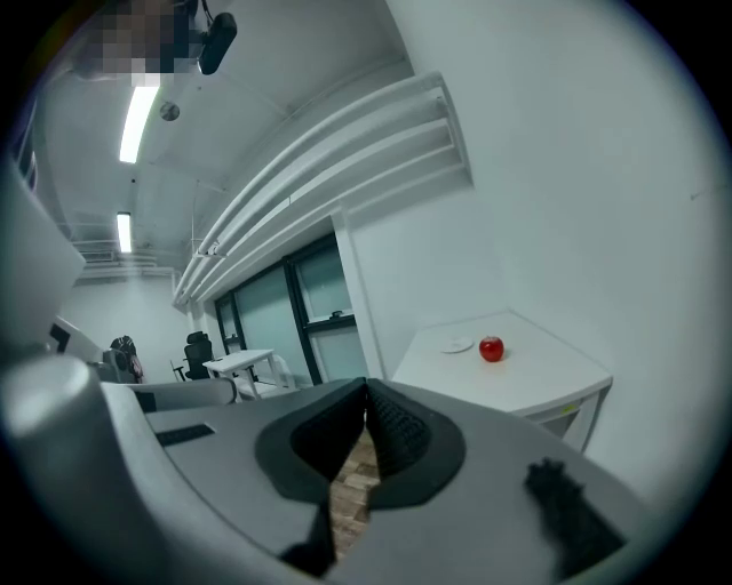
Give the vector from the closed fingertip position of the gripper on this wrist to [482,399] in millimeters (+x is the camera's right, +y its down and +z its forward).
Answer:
(288, 210, 234)

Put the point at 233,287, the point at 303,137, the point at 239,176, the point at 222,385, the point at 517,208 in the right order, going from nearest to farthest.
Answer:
the point at 517,208, the point at 303,137, the point at 222,385, the point at 239,176, the point at 233,287

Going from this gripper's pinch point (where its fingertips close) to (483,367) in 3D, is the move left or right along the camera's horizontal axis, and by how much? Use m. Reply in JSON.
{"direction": "right", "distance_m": 0.377}

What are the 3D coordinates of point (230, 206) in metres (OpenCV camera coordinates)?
(-1.137, -0.718, 1.110)

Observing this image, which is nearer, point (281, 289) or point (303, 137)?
point (303, 137)

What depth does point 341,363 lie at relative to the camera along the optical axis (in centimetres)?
184.1

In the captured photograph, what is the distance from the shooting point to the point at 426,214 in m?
1.065

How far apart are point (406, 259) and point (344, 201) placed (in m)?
0.711

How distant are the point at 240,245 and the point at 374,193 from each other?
164.6 cm

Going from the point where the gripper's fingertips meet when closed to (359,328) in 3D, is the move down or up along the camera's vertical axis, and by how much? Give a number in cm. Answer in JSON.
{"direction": "down", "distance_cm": 21.6}

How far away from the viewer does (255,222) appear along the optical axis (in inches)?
54.40

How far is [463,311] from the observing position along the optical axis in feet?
3.338

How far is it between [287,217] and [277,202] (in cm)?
30.2

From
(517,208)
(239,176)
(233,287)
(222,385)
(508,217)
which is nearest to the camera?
(517,208)

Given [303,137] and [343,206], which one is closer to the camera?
[303,137]

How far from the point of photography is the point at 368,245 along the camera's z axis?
1.257 m

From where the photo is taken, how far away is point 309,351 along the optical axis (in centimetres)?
192.2

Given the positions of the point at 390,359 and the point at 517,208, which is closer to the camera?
the point at 517,208

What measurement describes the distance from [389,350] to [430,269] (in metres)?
0.658

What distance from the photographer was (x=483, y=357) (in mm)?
488

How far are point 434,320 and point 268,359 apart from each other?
5.755 ft

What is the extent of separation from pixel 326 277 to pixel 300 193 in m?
0.865

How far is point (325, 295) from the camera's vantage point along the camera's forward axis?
184.4 centimetres

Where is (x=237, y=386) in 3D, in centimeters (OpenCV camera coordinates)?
(-236.7, 169.6, 244.6)

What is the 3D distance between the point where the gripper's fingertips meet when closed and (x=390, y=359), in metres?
1.243

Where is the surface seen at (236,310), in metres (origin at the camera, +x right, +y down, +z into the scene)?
(-2.377, 0.309, 2.654)

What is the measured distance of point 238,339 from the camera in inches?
103.43
